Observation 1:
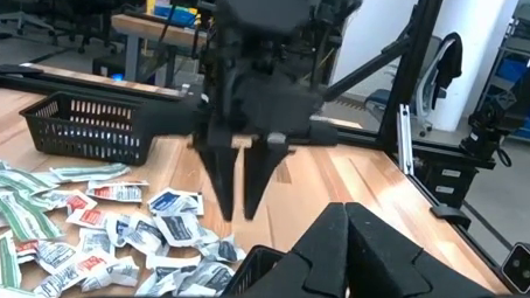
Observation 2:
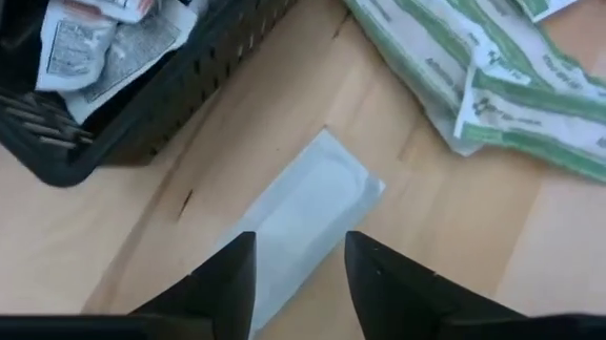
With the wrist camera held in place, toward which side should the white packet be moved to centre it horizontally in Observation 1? Right
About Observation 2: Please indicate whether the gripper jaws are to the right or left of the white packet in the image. Right
